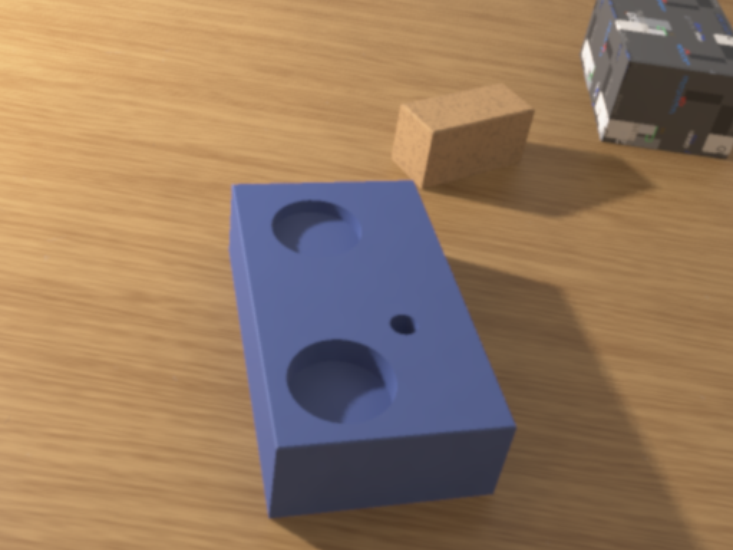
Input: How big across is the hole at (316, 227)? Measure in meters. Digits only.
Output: 0.032
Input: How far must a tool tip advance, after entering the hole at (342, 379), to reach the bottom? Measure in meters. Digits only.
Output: 0.010
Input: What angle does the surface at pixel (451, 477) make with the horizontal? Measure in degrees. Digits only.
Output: 90
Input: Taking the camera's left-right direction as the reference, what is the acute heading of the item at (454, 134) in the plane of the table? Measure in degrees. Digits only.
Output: 31
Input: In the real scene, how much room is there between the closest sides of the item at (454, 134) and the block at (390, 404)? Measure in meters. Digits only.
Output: 0.040
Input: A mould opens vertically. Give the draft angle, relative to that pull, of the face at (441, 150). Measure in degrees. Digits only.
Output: 0
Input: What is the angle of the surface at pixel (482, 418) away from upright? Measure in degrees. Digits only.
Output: 90
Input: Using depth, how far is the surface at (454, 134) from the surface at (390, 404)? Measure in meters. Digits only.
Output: 0.153
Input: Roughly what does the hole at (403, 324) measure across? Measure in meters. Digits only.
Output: 0.009
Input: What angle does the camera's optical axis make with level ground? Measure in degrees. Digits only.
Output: 41
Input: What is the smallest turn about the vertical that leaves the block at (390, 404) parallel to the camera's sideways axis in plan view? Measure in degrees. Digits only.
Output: 78
